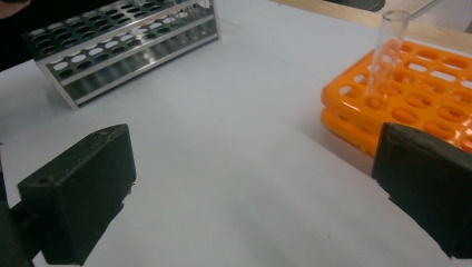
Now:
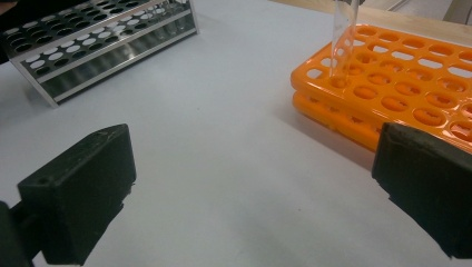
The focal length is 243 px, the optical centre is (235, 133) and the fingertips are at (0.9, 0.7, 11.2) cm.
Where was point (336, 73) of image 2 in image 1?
[372, 92]
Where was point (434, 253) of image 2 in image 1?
out of view
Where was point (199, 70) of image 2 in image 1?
[221, 78]
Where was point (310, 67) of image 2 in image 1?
[342, 83]
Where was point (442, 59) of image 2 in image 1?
out of view
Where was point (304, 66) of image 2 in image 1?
[336, 82]
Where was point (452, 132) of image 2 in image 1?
out of view
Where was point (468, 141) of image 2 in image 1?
out of view
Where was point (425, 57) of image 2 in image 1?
[469, 79]
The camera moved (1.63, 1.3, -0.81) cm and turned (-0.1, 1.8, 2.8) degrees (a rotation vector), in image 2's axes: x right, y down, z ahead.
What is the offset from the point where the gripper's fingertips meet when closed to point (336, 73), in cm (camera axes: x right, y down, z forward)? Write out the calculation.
In image 1: (372, 92)
Lens distortion: small
Without the rotation = (372, 92) rotated by (0.1, -1.8, -2.8) degrees = (360, 86)
Disparity in x = 360 − 336 = 24 px
Pixels from centre = 360 − 235 = 125 px
Depth = (focal length × move right − pixels from centre × move ahead) / disparity = (243 × 1.63 − 125 × (-0.81)) / 24 = (396.09 − (-101.25)) / 24 = 497.34 / 24 = 20.7 cm
Right of the camera = (x − centre x) × depth / focal length = (336 − 235) × 20.7 / 243 = 8.6 cm
Down from the camera = (y − centre y) × depth / focal length = (73 − 133) × 20.7 / 243 = -5.1 cm
From the fingertips = (right, down, depth) − fingertips = (8.6, -5.1, 20.7) − (0.9, 0.7, 11.2) = (7.7, -5.8, 9.5) cm
Would the fingertips close on that exact spot? no
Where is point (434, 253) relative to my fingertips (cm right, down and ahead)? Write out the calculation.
In image 1: out of view, so can't triangulate
Depth by eye ≈ 15.5 cm
Right of the camera = (x − centre x) × depth / focal length = (434 − 235) × 15.5 / 243 = 12.7 cm
Down from the camera = (y − centre y) × depth / focal length = (253 − 133) × 15.5 / 243 = 7.7 cm
From the fingertips = (right, down, depth) − fingertips = (12.7, 7.7, 15.5) − (0.9, 0.7, 11.2) = (11.8, 7.0, 4.3) cm
Would the fingertips close on that exact spot? no
